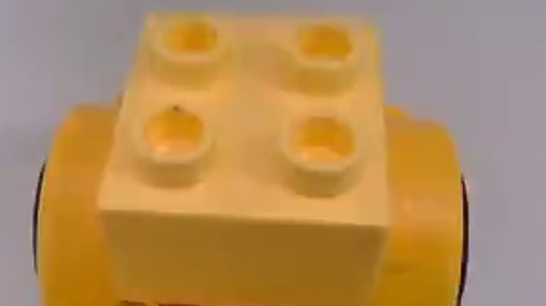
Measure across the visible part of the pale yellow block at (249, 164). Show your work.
Physical span: about 3.2 cm
Edge pixels: (108, 158), (387, 170)
Span in the image = sqrt((387 - 108)^2 + (170 - 158)^2) = 279 px
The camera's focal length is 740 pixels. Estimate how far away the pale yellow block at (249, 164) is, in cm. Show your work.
Depth = focal length * physical span / span in the image = 740 * 3.2 / 279 = 8.5 cm
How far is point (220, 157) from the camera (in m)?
0.085
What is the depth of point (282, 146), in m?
0.083
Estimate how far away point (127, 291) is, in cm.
9.1
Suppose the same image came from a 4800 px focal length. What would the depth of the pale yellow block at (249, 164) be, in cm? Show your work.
Depth = focal length * physical span / span in the image = 4800 * 3.2 / 279 = 55.1 cm
